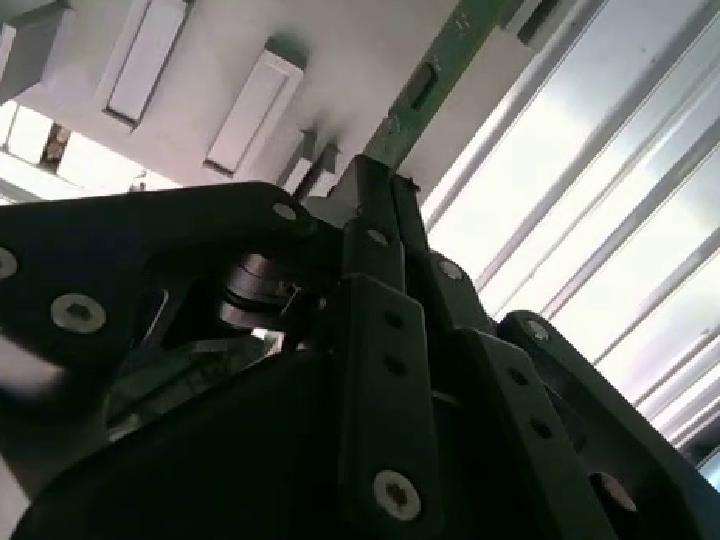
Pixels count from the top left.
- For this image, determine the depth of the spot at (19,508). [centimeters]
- About 6.4 cm.
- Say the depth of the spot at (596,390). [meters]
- About 0.115 m.
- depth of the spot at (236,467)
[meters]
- About 0.069 m.
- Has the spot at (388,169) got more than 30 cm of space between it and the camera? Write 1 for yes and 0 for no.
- 0
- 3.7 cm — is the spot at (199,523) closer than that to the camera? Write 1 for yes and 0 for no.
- 0
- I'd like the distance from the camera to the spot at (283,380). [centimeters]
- About 8.4 cm.
